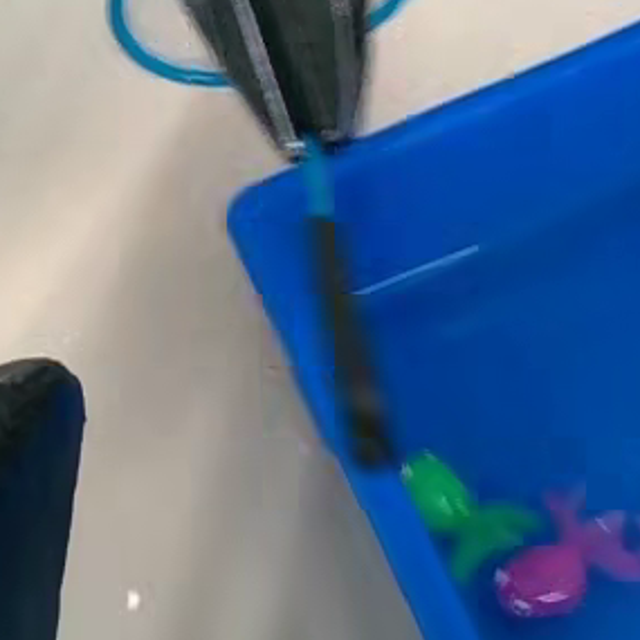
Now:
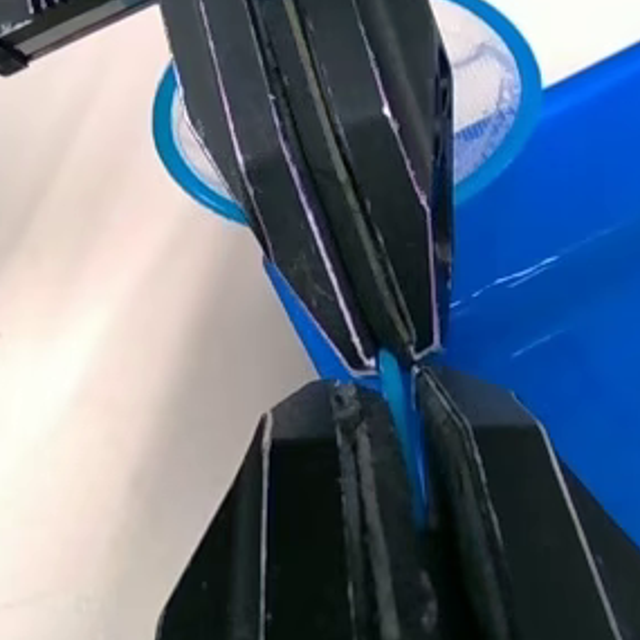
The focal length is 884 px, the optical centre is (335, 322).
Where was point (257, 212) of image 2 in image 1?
moved
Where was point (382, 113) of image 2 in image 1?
moved
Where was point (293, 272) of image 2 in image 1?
moved
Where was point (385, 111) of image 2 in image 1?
moved
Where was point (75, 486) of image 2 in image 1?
hidden
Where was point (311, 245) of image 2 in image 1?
moved
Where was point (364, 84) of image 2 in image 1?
moved
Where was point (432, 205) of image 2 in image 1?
moved
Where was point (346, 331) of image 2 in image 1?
moved
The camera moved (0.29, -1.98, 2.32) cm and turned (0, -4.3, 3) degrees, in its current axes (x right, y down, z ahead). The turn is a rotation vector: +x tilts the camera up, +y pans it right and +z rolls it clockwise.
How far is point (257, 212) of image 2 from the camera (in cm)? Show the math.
Match in image 1: it moved, so can't triangulate
Depth by eye ≈ 10.6 cm
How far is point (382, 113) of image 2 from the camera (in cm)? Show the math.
Match in image 1: it moved, so can't triangulate
Depth by eye ≈ 10.4 cm
